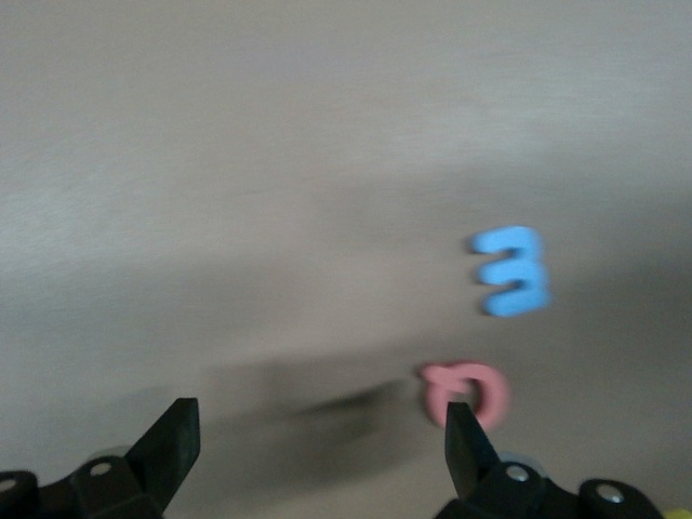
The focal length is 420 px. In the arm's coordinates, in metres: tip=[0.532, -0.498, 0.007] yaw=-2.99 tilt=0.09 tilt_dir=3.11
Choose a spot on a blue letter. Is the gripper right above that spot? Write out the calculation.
Blue letter: pixel (522, 270)
Going straight down, the gripper lands at: (321, 403)
Gap right in the picture ≈ 0.085 m
Gap up in the picture ≈ 0.056 m
Picture right, in the arm's axes = (cos(yaw), sin(yaw)) = (cos(-2.99), sin(-2.99)) = (-0.989, -0.151)
Picture up, in the arm's axes = (-sin(yaw), cos(yaw)) = (0.151, -0.989)
Move = gap right * picture right + gap up * picture up = 0.085 * (-0.989, -0.151) + 0.056 * (0.151, -0.989) = (-0.076, -0.068) m
Target = tip + move = (0.532, -0.498) + (-0.076, -0.068) = (0.456, -0.566) m
Distance to move = sqrt((-0.076)^2 + (-0.068)^2) = 0.102 m
Lined up (within 0.02 m)? 0.102 >= 0.02, so no
